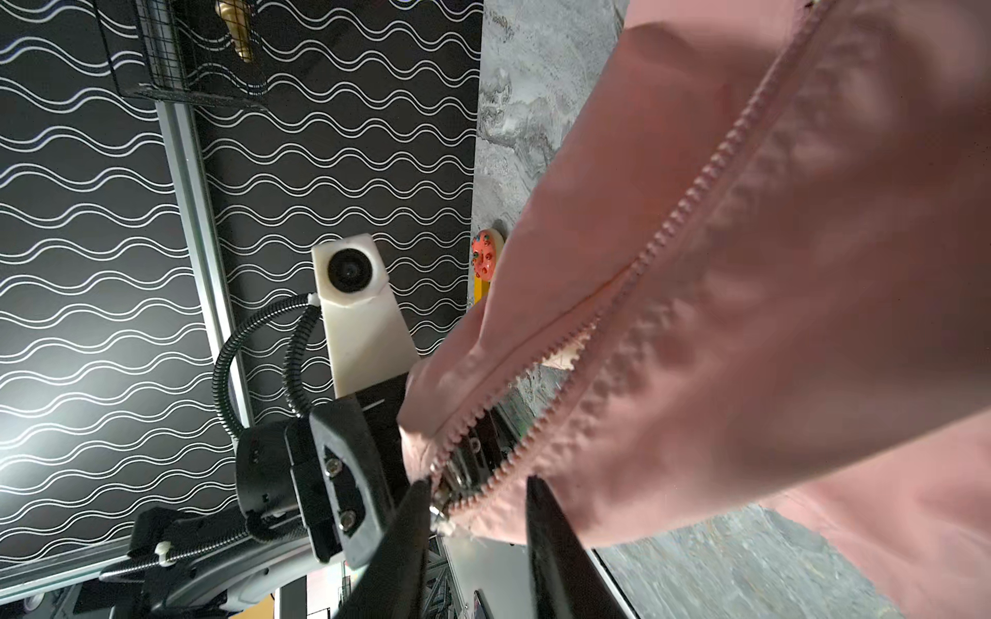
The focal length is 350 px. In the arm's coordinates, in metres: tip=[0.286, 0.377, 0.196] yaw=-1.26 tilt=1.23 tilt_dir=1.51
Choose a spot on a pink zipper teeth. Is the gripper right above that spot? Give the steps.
Pink zipper teeth: at (697, 187)
Where the gripper would land: (844, 398)
Error right in the image: about 0.016 m, ignoring height (the point only appears left of the landing spot because of the viewpoint)
Error up in the image: about 0.078 m
Image right, in the arm's axes = (cos(yaw), sin(yaw)) = (cos(-1.26), sin(-1.26)) = (0.306, -0.952)
Image up, in the arm's axes = (-sin(yaw), cos(yaw)) = (0.952, 0.306)
Move = error right * image right + error up * image up = 0.016 * (0.306, -0.952) + 0.078 * (0.952, 0.306) = (0.079, 0.009) m
Goal = tip + move = (0.286, 0.377) + (0.079, 0.009) = (0.365, 0.386) m
Length of the move = sqrt(0.079^2 + 0.009^2) = 0.080 m
Lined up (within 0.02 m)? 0.080 >= 0.02, so no
